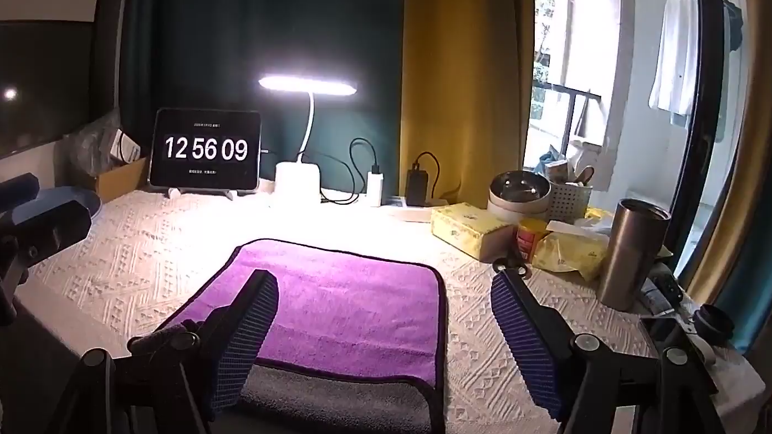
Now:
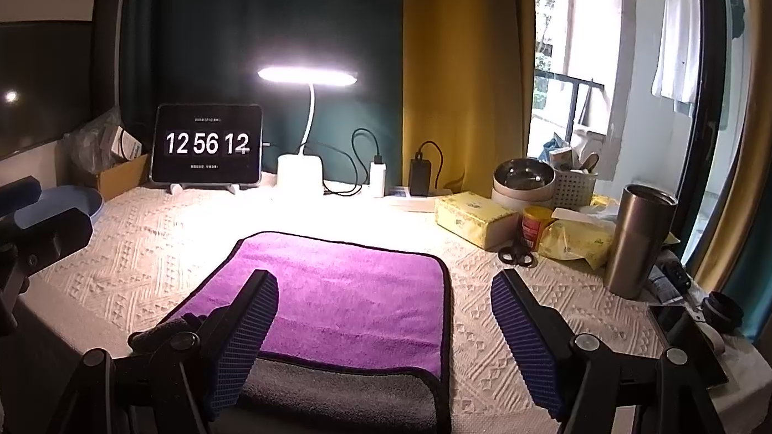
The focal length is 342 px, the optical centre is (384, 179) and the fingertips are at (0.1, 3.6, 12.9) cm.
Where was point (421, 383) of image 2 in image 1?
[416, 391]
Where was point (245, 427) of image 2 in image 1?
[243, 432]
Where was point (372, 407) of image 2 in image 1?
[368, 414]
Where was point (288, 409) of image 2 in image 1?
[286, 415]
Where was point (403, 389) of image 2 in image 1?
[399, 397]
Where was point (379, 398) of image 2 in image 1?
[375, 405]
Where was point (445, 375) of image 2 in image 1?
[439, 383]
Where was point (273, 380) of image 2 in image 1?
[271, 386]
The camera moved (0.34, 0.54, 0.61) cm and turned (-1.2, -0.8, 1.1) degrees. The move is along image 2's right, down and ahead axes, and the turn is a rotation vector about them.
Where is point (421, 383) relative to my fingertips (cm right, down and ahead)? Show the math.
Match in image 1: (416, 391)
Lens distortion: too large to triangulate
Depth by eye ≈ 25.3 cm
Right of the camera ≈ 3.1 cm
Down from the camera ≈ 17.4 cm
From the fingertips = (right, down, depth) − fingertips = (3.1, 17.4, 25.3) − (0.1, 3.6, 12.9) = (3.0, 13.8, 12.4) cm
Between the fingers? no
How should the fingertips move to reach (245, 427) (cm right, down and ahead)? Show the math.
Match in image 1: (243, 432)
Lens distortion: large, but it has little effect on this depth
With the camera's turn undone = (243, 432) rotated by (1.2, 0.8, -1.1) degrees = (255, 422)
Parallax in x = 255 − 245 = 10 px
Pixels from centre = 255 − 384 = -129 px
Depth = (focal length × move right − pixels from centre × move ahead) / parallax = (342 × 0.34 − (-129) × 0.61) / 10 = (116.28 − (-78.69)) / 10 = 194.97 / 10 = 19.5 cm
Right of the camera ≈ -10.7 cm
Down from the camera ≈ 19.2 cm
From the fingertips = (right, down, depth) − fingertips = (-10.7, 19.2, 19.5) − (0.1, 3.6, 12.9) = (-10.8, 15.6, 6.6) cm
Between the fingers? no
